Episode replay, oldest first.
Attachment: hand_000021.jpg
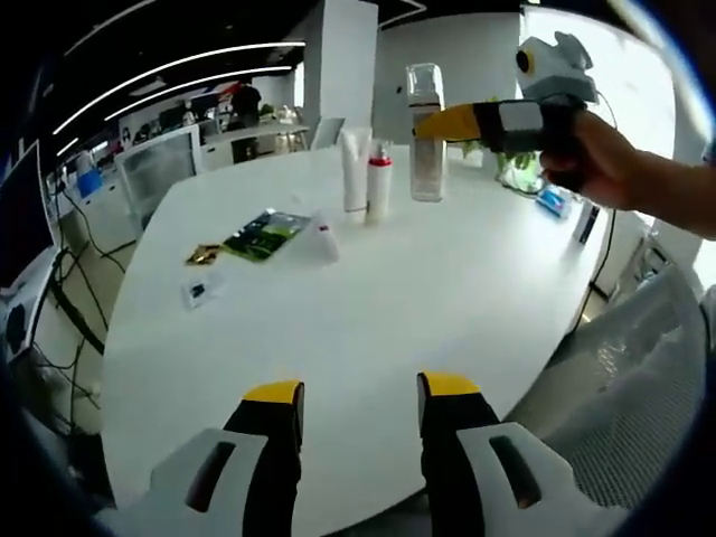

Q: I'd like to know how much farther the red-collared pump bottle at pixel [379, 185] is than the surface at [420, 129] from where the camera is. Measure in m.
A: 0.27
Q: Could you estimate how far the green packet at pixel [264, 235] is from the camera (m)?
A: 0.41
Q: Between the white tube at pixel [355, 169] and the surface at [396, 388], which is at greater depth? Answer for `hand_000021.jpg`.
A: white tube at pixel [355, 169]
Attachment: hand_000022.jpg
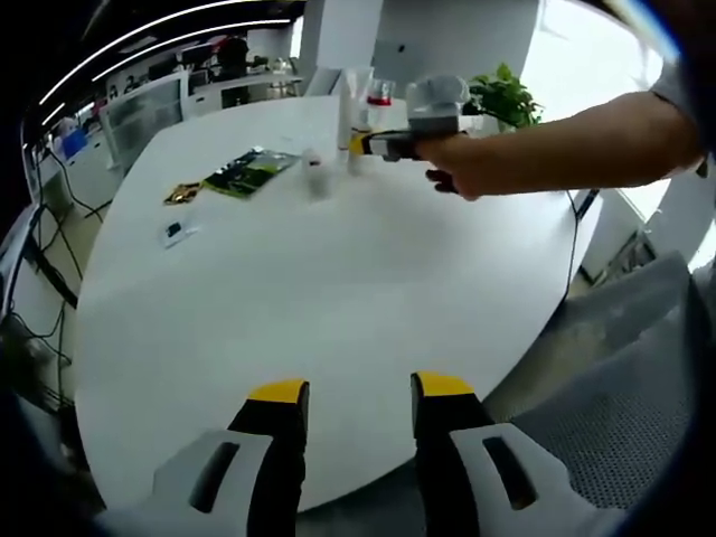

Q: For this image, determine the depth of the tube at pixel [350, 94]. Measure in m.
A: 0.30
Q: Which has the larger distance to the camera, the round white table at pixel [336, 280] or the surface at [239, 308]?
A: round white table at pixel [336, 280]
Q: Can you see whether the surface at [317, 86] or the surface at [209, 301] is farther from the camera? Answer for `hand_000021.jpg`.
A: surface at [317, 86]
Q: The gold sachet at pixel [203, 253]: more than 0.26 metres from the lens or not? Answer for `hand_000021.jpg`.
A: yes
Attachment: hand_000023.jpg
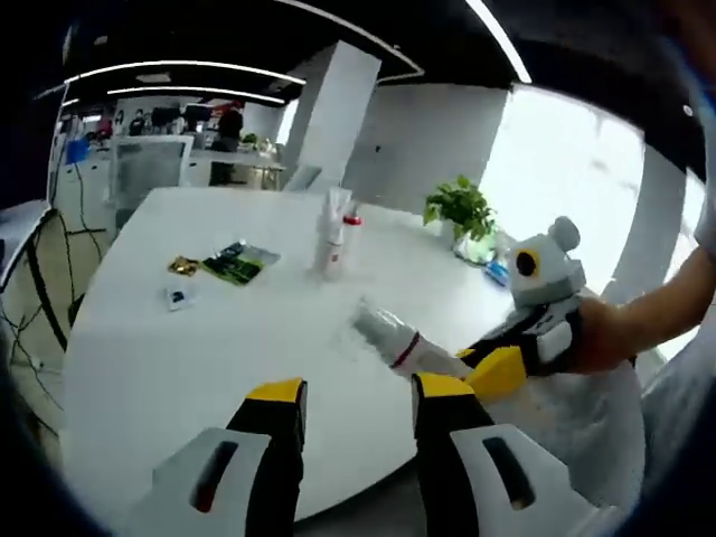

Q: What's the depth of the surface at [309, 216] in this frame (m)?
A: 0.88
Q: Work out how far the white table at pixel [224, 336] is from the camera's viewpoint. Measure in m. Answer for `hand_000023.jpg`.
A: 0.28
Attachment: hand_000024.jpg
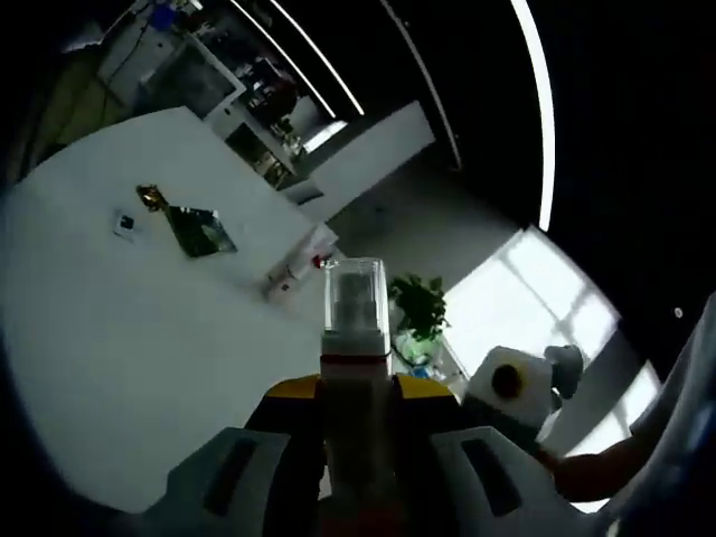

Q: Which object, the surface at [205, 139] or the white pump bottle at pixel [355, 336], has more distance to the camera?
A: surface at [205, 139]
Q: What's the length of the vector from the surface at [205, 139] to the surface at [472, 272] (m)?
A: 2.72
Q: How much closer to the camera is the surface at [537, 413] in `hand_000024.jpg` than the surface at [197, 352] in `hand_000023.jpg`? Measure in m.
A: 0.14
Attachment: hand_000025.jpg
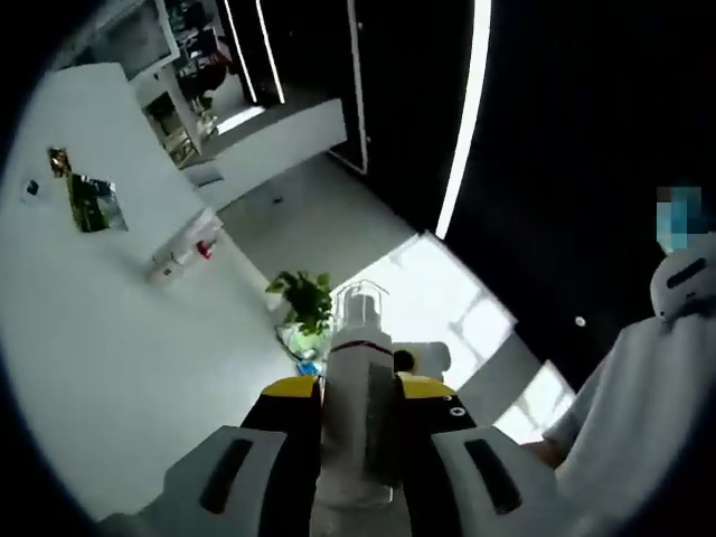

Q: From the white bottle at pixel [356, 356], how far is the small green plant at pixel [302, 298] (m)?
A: 1.08
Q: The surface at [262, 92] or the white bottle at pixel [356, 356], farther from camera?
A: surface at [262, 92]
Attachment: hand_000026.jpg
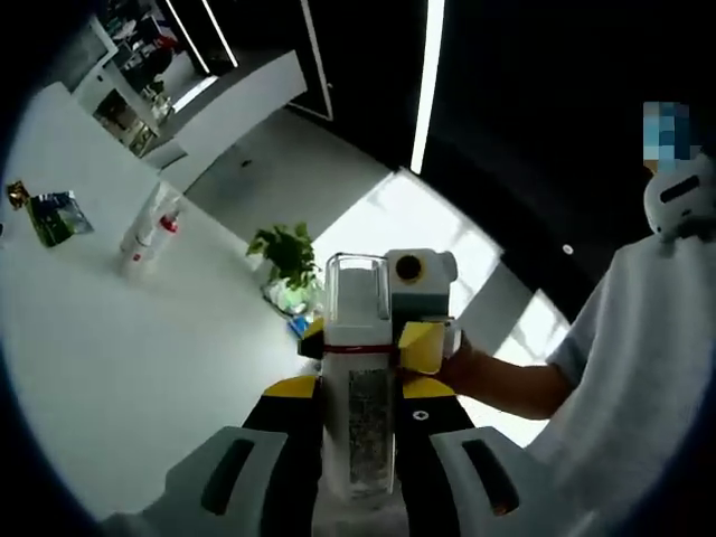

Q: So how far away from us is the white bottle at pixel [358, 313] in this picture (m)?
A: 0.10
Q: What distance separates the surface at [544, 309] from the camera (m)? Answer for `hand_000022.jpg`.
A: 0.25
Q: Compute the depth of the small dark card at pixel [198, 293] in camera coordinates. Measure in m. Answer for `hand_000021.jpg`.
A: 0.29
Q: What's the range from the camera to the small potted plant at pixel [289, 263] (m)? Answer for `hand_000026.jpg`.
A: 1.10
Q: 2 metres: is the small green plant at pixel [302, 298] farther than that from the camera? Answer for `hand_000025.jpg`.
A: no
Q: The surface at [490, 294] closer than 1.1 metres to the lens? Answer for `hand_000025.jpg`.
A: no
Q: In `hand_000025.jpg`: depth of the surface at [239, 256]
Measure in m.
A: 1.26
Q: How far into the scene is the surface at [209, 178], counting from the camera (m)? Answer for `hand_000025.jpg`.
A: 1.51
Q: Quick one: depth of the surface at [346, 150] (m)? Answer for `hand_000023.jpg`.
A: 2.87
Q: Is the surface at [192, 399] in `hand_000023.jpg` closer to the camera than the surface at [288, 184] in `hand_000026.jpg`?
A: yes
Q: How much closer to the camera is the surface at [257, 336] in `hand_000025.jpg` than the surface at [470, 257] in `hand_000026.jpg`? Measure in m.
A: 1.84
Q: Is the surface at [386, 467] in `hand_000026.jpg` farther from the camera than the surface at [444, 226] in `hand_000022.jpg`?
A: no
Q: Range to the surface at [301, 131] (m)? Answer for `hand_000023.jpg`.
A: 2.51
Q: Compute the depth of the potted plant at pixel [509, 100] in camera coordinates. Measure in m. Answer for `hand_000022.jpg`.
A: 0.65
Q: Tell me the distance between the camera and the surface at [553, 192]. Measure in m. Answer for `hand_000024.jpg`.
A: 1.60
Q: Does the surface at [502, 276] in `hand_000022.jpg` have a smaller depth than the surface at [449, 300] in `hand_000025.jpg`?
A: yes
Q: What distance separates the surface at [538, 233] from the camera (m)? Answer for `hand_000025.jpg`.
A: 1.96
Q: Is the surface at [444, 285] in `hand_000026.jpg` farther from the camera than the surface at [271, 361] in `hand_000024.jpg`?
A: no
